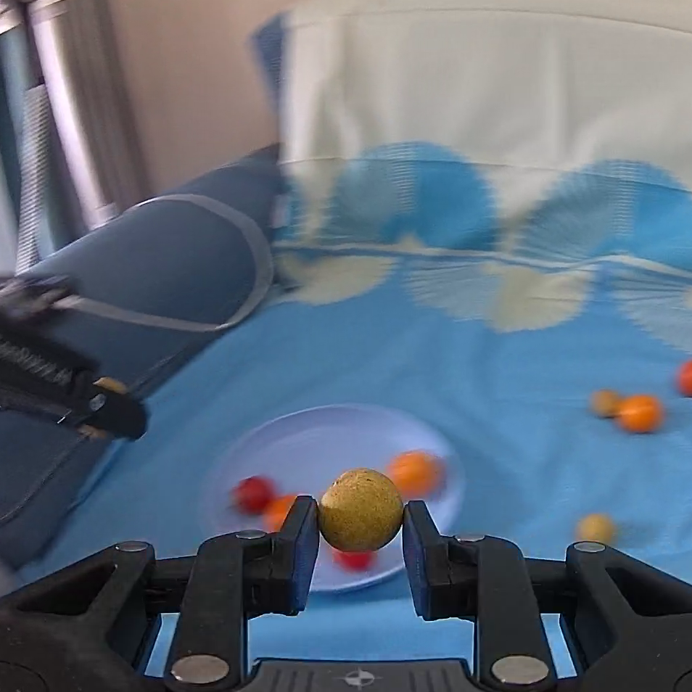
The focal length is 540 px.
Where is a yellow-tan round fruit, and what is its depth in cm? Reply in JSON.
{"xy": [360, 508], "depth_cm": 12.0}
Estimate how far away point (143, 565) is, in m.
0.084
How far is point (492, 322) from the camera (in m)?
0.594
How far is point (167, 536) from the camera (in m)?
0.400
